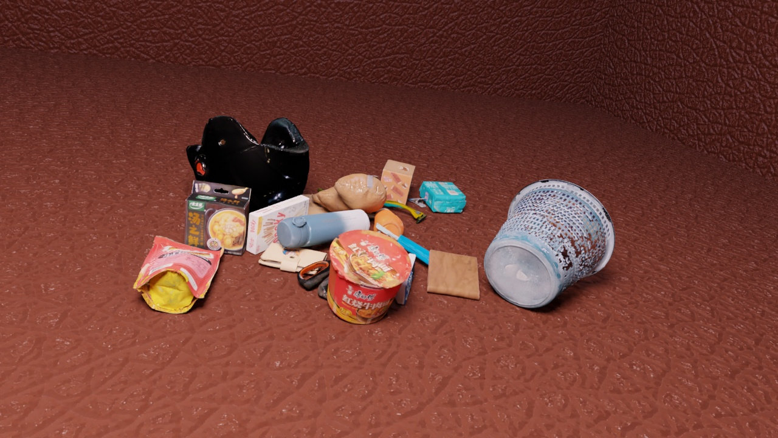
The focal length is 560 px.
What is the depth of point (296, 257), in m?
1.070
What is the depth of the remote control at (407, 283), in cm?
104.7
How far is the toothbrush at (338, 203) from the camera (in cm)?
139.1
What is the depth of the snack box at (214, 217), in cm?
107.8
